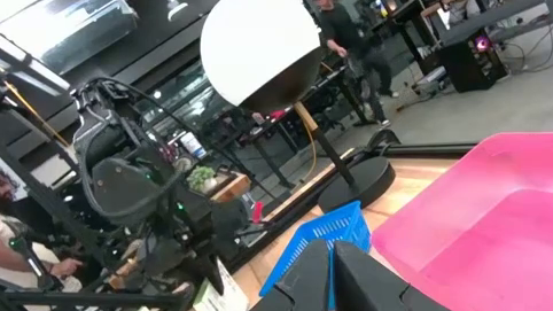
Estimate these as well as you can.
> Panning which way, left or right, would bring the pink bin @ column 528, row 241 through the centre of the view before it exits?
right
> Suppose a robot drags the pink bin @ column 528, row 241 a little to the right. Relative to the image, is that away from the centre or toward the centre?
away from the centre
